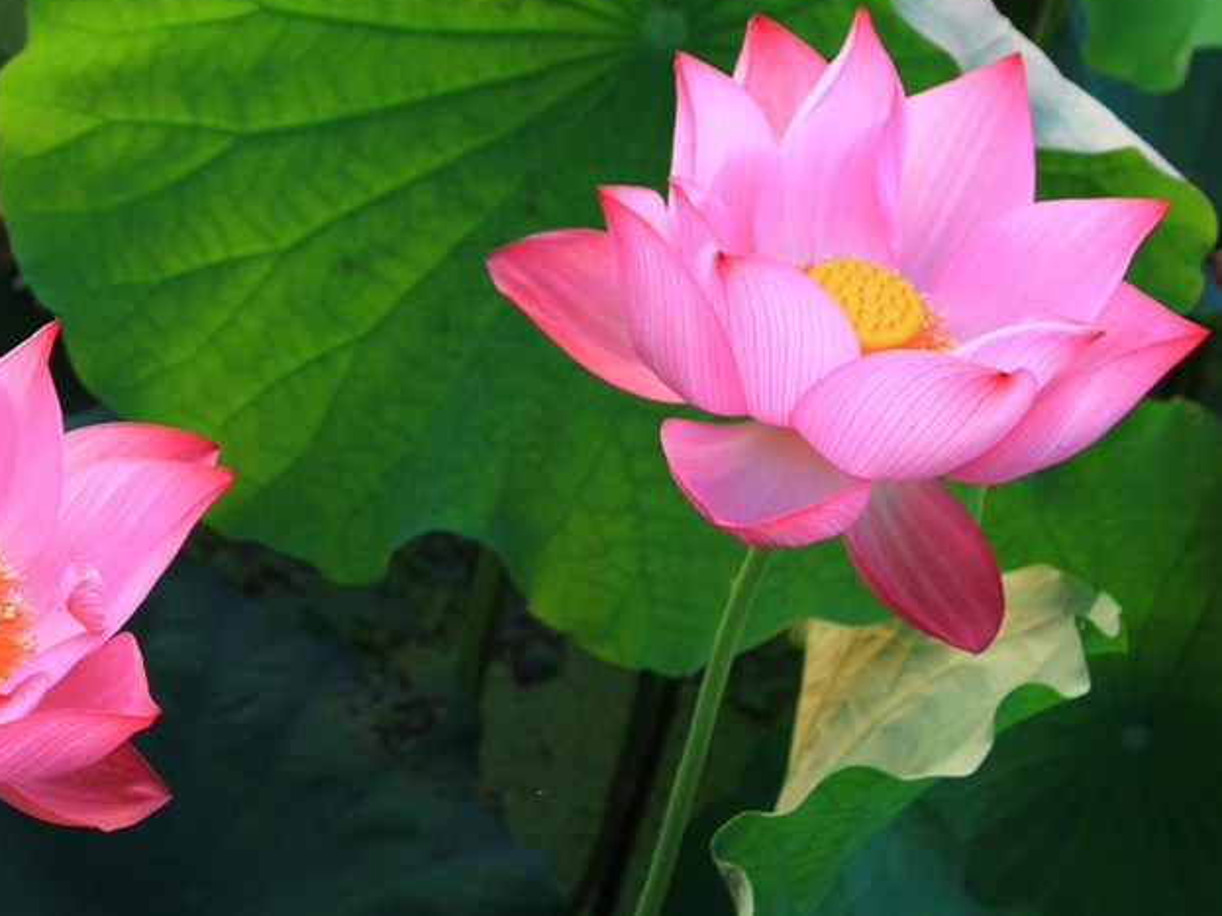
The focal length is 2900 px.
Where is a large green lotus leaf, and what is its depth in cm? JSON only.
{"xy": [899, 732], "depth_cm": 101.4}
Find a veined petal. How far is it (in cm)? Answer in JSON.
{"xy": [1091, 389], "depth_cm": 83.9}
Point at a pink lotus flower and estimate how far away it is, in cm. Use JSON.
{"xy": [856, 312], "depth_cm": 91.1}
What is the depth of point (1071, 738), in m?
1.196
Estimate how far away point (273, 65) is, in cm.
118.2
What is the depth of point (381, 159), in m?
1.184
